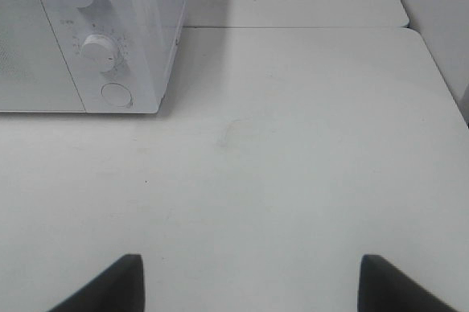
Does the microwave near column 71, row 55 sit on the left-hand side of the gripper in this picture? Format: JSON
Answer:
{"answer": true}
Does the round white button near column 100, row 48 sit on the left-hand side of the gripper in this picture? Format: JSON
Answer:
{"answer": true}
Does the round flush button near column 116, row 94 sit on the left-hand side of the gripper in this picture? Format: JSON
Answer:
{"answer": true}
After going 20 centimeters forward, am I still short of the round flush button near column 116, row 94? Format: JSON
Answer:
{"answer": true}
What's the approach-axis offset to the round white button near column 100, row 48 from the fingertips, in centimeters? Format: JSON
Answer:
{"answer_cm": 35.2}
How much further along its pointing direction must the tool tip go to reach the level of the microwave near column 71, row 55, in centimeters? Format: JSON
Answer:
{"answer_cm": 37.6}
